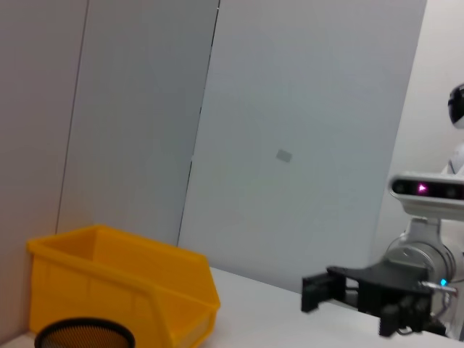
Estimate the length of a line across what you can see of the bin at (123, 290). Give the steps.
True span ≈ 23.5 cm
Edge pixels: (30, 286), (214, 286)
Span in pixels = 214 - 30 = 184 px
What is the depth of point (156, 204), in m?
0.872
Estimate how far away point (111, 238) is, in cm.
66.4
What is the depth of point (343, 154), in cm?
89.9
